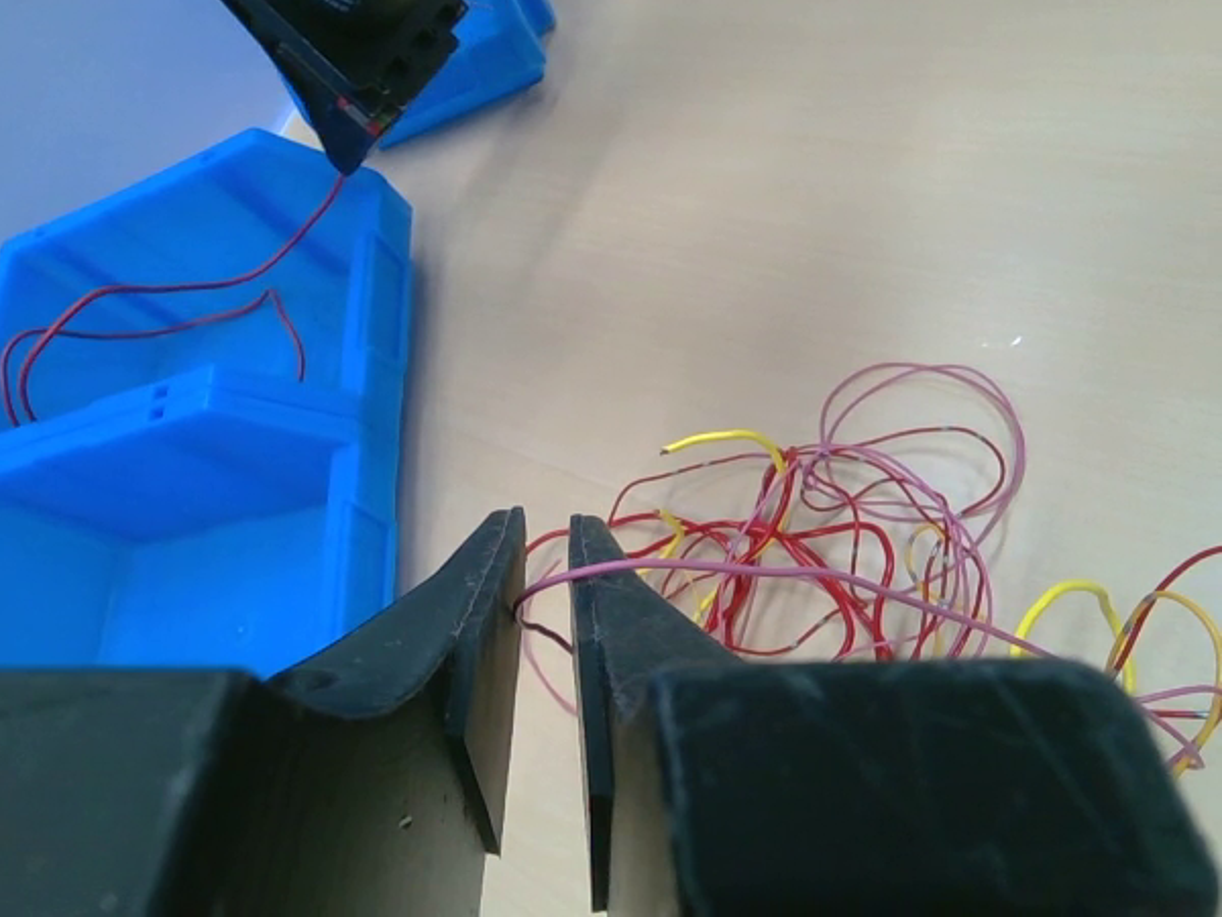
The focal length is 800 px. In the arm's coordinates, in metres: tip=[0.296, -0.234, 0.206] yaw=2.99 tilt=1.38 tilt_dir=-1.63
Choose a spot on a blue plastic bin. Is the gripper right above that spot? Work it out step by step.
Blue plastic bin: at (192, 514)
Spot straight below the gripper: (783, 687)
Gap right in the picture ≈ -0.310 m
Gap up in the picture ≈ 0.113 m
Picture right, in the arm's axes = (cos(yaw), sin(yaw)) = (cos(2.99), sin(2.99)) = (-0.989, 0.151)
Picture up, in the arm's axes = (-sin(yaw), cos(yaw)) = (-0.151, -0.989)
Move = gap right · picture right + gap up · picture up = -0.310 · (-0.989, 0.151) + 0.113 · (-0.151, -0.989) = (0.290, -0.159) m
New position = tip + move = (0.296, -0.234) + (0.290, -0.159) = (0.586, -0.393) m
Length of the move = √(0.290² + (-0.159)²) = 0.331 m
Lined up (within 0.02 m)? 0.331 ≥ 0.02, so no
